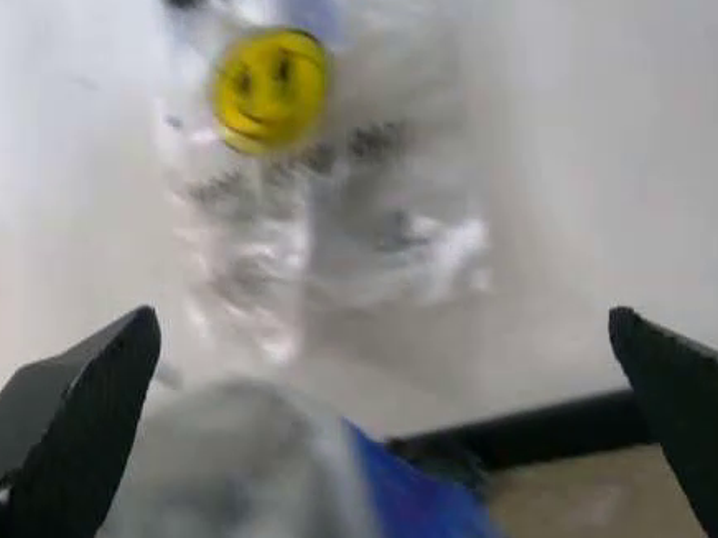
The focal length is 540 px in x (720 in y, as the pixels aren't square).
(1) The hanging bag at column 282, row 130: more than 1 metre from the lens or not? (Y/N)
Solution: N
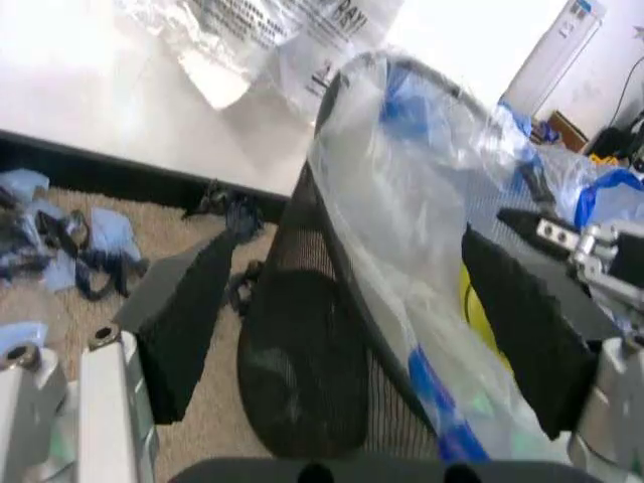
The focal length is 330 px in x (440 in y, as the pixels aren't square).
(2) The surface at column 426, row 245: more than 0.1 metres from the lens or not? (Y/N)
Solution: Y
